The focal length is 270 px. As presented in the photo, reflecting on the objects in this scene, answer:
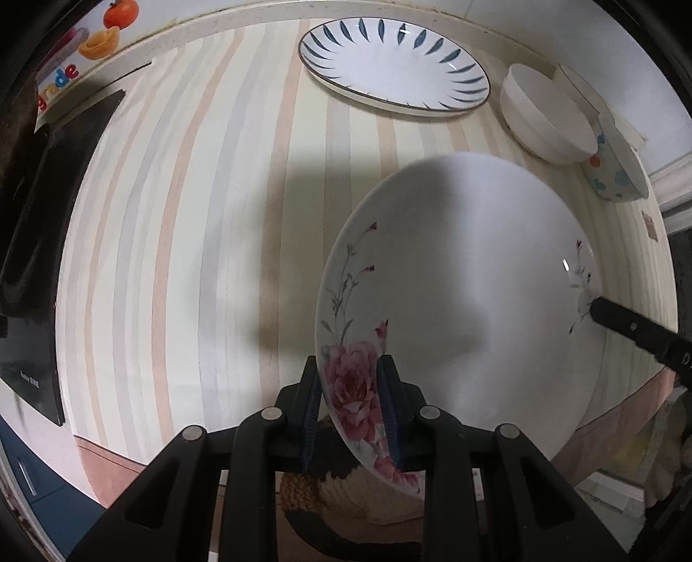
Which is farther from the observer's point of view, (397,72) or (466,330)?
(397,72)

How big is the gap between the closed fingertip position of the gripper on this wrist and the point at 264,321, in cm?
7.5

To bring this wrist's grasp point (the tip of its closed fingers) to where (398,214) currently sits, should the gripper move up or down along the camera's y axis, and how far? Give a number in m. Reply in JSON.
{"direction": "up", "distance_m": 0.077}

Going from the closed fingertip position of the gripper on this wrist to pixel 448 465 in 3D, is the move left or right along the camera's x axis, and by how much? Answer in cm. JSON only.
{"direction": "right", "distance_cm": 2.5}

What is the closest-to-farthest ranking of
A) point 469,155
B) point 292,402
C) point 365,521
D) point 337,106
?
point 292,402
point 469,155
point 365,521
point 337,106

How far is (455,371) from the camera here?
0.16m

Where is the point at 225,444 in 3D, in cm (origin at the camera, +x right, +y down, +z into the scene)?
(-3.7, 4.6, 6.5)

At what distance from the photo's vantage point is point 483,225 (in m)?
0.16

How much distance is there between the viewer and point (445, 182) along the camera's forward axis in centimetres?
13.3

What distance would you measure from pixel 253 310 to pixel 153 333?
9.1 centimetres

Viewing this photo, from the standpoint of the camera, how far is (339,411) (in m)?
0.10

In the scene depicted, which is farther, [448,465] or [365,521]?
[365,521]

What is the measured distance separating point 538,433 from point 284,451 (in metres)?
0.17

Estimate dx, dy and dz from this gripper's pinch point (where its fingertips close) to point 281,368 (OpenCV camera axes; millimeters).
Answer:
(-45, 16, 43)

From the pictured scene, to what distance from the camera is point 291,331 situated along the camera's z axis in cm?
17.7

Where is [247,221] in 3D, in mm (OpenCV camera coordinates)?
(-75, -53, 184)

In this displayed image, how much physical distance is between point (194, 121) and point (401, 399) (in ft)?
0.95

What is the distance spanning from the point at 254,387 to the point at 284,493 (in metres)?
0.09

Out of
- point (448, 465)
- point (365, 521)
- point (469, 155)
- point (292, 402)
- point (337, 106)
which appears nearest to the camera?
point (448, 465)

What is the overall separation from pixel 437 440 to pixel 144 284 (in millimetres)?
225

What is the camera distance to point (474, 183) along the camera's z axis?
136 millimetres

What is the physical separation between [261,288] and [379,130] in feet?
0.55

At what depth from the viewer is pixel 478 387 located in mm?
160

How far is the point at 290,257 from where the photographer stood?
18.3 cm

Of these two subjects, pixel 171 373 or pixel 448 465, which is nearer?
pixel 448 465

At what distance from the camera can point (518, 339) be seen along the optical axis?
164 mm

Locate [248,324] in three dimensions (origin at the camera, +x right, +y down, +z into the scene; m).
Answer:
(-0.068, 0.022, 0.175)
